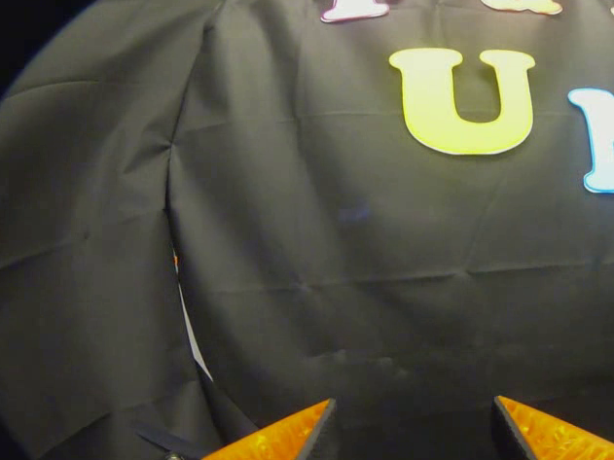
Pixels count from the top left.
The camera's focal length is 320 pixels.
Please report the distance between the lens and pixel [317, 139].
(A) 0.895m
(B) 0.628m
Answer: B
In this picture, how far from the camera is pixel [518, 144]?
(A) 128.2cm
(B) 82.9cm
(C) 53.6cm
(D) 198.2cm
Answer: C
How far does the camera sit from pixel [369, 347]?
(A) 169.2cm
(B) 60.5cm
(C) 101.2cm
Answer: B
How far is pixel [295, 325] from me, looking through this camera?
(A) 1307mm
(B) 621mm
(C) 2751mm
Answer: B
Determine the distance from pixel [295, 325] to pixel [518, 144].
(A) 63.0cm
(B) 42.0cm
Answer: A
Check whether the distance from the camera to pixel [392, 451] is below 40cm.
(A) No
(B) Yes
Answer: A
